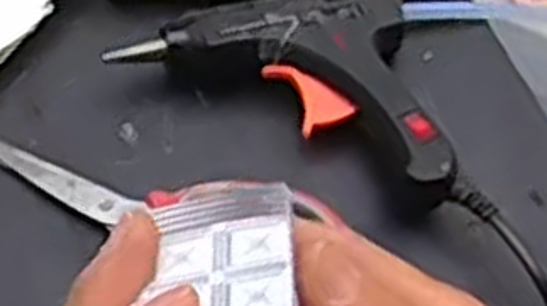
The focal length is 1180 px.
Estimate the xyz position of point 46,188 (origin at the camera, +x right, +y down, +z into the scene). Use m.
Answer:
(-0.089, 0.014, 0.461)

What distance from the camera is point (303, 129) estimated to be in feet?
1.55

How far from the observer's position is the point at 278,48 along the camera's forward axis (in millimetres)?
480

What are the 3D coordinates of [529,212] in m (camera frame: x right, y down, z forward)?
(0.102, 0.024, 0.478)

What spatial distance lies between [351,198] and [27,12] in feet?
0.51

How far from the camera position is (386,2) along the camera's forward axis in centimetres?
50.0

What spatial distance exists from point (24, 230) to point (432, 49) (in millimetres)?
187

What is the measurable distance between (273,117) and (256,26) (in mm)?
37

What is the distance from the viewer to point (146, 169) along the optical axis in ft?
1.55

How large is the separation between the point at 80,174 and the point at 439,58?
0.522 ft

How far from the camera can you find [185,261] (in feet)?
0.96

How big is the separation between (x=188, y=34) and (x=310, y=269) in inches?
7.54

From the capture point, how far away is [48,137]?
47.9cm

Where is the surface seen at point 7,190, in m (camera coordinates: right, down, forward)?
(-0.105, 0.015, 0.463)

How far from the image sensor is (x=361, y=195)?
47.3 centimetres

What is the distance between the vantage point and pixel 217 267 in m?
0.29

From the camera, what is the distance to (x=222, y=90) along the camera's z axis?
19.38 inches
